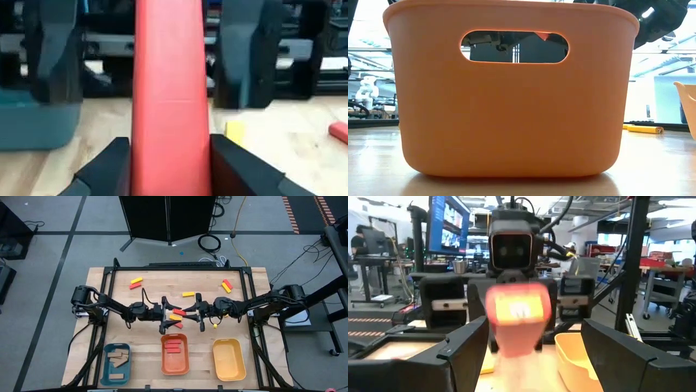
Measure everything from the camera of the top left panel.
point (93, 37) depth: 7 inches
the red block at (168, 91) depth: 4 inches
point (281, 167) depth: 17 inches
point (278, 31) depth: 7 inches
